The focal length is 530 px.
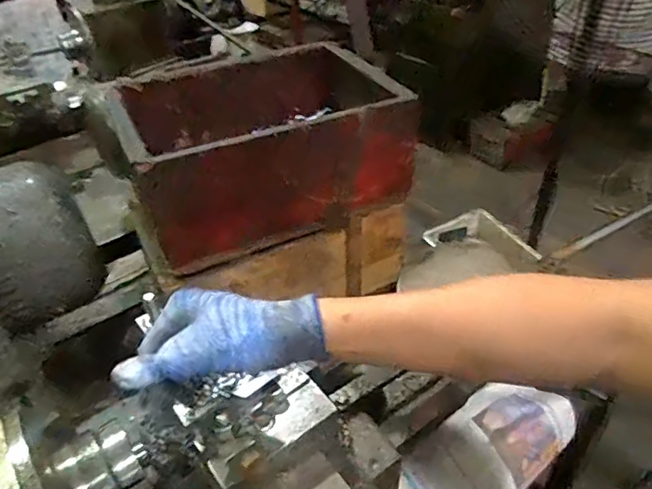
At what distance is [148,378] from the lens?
0.331 metres

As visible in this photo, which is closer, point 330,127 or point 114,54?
point 330,127

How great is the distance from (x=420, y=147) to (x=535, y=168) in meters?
0.578

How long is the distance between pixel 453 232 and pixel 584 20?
1.943 metres

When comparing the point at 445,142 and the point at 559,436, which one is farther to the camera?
the point at 445,142

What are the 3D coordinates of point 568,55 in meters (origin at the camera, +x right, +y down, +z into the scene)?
(1.179, -0.918, 2.572)

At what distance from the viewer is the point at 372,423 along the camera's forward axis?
50.4 cm

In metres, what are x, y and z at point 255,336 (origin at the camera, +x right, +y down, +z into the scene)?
(-0.046, 0.060, 0.346)

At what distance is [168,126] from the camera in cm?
77.4

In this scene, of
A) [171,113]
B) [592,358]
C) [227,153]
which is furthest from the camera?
[171,113]

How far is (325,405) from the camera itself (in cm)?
46.4

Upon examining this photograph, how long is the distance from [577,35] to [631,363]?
256.4 cm

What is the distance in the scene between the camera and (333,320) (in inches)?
13.79

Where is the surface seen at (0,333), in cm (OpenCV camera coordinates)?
(-33.1, 9.1, 53.8)

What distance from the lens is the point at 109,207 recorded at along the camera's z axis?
114.8 cm

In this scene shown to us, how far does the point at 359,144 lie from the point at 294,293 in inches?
8.83

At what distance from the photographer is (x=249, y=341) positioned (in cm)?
34.4

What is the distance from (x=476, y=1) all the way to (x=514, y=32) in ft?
1.014

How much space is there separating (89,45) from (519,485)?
1179 millimetres

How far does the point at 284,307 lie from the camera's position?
36.0 cm

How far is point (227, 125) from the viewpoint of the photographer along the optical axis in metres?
0.797

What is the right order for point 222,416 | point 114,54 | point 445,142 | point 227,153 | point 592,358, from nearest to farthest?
point 592,358 < point 222,416 < point 227,153 < point 114,54 < point 445,142

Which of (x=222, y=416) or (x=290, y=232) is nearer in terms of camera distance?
(x=222, y=416)
